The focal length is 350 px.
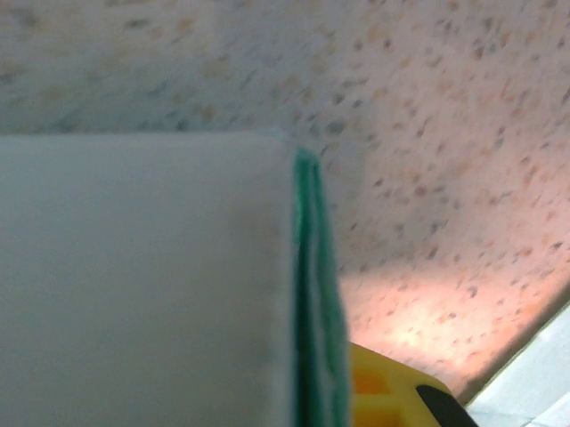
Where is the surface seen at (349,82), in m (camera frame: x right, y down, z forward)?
(0.014, -0.031, 0.079)

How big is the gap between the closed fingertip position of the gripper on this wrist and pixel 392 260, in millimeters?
38

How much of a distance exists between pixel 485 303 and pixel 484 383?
1.68 inches

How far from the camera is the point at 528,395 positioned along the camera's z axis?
0.134 metres

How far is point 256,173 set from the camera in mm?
82

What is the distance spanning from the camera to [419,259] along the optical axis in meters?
0.103

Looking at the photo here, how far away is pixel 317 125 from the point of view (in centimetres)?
8.3

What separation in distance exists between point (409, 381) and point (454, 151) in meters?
0.056

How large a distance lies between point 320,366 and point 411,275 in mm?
48

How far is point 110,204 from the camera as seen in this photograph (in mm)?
81

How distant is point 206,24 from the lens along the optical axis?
0.072m

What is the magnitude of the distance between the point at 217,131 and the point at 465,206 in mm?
68

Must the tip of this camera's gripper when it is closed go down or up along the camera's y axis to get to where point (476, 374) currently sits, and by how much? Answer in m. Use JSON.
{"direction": "down", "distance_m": 0.024}

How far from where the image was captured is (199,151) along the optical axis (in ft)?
0.267

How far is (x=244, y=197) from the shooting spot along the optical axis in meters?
0.082

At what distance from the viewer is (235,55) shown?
0.075 m

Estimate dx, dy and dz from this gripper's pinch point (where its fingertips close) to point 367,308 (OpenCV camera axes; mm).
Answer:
(25, -5, 19)

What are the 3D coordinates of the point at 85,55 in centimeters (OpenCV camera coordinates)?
(-4.3, -3.5, 7.5)

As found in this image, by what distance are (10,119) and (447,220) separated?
0.371 feet

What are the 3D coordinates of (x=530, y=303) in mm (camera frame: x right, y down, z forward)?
(79, 28, 112)

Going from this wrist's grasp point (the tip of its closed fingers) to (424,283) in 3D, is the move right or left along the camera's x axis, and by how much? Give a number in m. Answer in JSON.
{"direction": "right", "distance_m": 0.041}

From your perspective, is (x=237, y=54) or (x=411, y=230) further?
(x=411, y=230)
